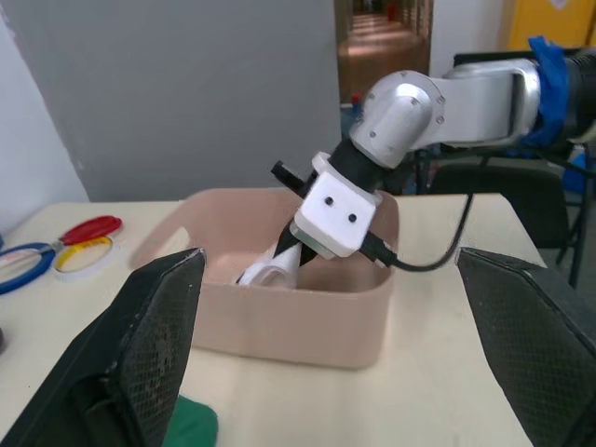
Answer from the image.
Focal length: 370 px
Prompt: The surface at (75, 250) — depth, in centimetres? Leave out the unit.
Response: 53.1

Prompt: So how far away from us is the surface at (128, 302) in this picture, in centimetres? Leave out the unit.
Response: 6.7

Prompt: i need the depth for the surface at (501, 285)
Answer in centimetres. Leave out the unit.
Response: 8.0

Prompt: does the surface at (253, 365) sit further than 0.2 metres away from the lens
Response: yes

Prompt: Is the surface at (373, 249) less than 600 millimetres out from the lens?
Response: yes

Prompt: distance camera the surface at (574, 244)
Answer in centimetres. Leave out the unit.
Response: 88.2

